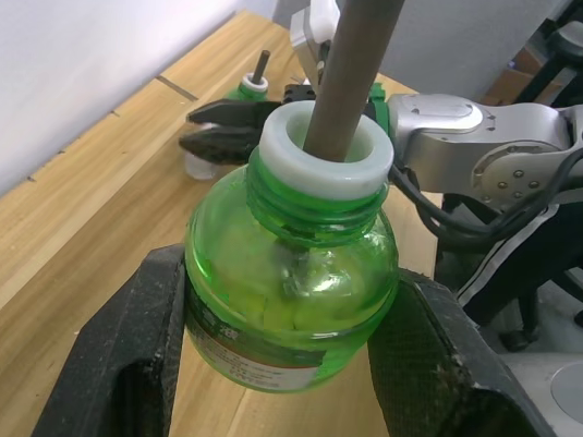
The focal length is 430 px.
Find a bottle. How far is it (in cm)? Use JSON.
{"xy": [291, 250], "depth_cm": 7.3}
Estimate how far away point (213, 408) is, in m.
0.24
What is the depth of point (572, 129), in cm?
25.4
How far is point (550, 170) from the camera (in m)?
0.25
